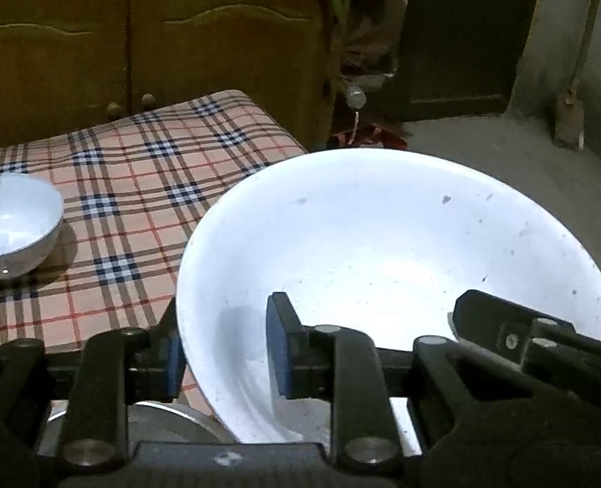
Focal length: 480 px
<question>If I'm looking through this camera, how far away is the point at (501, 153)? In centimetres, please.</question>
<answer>approx. 182.7 centimetres</answer>
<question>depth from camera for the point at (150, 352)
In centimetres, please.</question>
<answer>approx. 11.0 centimetres</answer>
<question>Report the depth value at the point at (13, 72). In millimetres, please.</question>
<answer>approx. 605 millimetres</answer>
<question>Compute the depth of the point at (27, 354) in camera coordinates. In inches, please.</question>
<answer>approx. 3.4 inches</answer>
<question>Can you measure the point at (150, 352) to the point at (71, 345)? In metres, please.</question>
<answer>approx. 0.309 metres</answer>
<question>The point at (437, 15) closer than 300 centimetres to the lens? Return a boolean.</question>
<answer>true</answer>
